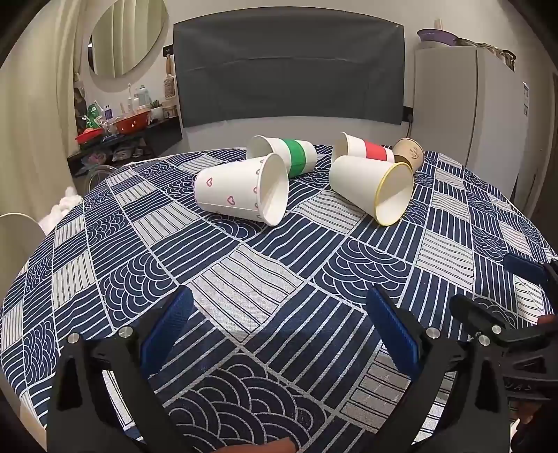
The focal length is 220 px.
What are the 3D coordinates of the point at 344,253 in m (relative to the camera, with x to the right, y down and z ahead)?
(0.060, 0.024, 0.189)

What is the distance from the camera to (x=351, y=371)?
0.342 feet

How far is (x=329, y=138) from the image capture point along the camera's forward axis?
98.5 centimetres

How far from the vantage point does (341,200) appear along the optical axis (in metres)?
0.267

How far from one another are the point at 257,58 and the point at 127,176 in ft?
2.581

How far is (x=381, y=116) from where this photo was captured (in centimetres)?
90.3

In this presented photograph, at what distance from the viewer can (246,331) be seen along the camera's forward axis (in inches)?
5.15

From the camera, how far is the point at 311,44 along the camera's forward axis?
2.324 ft

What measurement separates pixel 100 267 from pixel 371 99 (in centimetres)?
116.3

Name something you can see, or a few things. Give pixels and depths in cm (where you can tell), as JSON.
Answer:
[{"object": "red-banded cup", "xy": [363, 148], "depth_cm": 28.3}, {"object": "white chair", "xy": [17, 240]}, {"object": "cluttered shelf", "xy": [119, 129], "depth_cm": 63.7}, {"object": "grey covered screen", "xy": [289, 70], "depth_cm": 79.0}, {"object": "brown cup", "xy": [410, 153], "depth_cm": 29.6}, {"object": "green-banded cup", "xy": [286, 153]}]

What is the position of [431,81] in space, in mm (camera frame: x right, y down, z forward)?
(731, -698, 640)

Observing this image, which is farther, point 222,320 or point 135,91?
point 135,91

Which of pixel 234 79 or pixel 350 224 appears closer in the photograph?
pixel 350 224

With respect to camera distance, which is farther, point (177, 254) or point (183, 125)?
point (183, 125)

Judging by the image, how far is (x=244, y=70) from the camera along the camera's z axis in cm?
79.0

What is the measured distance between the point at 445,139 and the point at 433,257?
0.863 metres

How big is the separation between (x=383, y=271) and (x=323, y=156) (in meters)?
0.299

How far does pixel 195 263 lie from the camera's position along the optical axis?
184 mm
